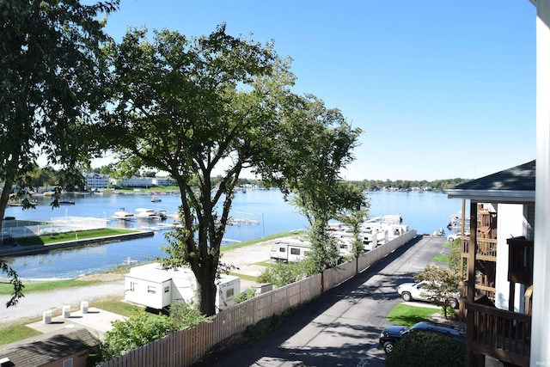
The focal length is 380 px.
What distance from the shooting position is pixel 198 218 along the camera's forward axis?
14.8m

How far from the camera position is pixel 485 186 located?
796cm

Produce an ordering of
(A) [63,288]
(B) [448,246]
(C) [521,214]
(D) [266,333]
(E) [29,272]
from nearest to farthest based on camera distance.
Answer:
(C) [521,214] → (D) [266,333] → (A) [63,288] → (E) [29,272] → (B) [448,246]

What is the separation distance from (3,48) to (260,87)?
368 inches

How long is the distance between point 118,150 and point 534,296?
12998 millimetres

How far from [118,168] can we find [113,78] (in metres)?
4.77

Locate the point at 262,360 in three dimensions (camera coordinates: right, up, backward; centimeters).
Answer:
(-45, -632, -1367)

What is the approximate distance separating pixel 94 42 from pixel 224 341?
11.7m

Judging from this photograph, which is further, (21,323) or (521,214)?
(21,323)

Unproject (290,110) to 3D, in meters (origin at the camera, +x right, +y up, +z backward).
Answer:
(0.66, 3.04, -15.92)

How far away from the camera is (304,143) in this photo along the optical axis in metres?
16.5

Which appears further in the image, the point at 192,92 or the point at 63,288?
the point at 63,288

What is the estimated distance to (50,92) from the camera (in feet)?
25.3

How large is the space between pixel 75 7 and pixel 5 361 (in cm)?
952

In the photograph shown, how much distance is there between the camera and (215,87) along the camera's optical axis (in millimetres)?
13852

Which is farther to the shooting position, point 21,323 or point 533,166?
point 21,323

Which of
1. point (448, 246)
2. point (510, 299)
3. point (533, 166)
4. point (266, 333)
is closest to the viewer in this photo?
point (533, 166)

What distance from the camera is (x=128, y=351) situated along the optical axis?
37.4ft

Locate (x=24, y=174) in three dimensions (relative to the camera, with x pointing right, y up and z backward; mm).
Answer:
(-5322, 183, -8133)

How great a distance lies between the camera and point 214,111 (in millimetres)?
12570

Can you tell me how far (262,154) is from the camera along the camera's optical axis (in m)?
15.4

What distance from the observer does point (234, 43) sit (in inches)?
531

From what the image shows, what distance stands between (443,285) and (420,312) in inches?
88.0
